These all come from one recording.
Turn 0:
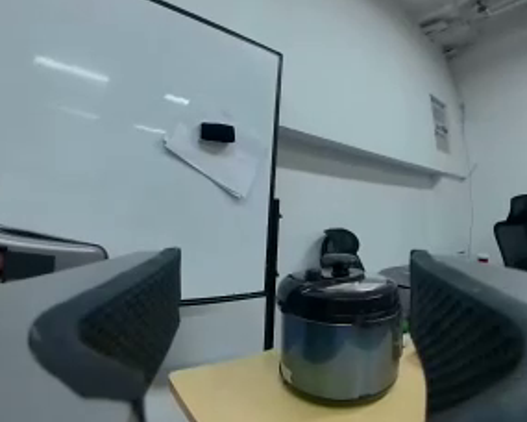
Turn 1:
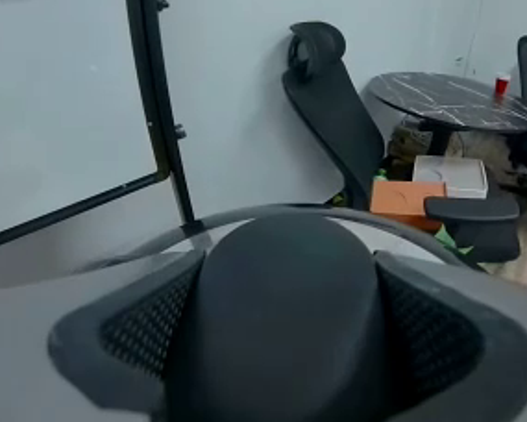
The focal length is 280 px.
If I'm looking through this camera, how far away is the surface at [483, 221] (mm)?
560 mm
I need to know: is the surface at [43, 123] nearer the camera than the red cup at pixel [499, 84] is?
yes
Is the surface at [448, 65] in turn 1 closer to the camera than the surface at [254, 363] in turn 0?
no
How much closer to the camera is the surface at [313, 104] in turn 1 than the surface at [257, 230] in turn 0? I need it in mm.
226 mm
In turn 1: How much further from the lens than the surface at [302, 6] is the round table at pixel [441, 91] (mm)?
297 mm
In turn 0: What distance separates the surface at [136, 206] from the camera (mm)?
728 mm
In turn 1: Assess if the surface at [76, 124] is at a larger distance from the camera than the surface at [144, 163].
no
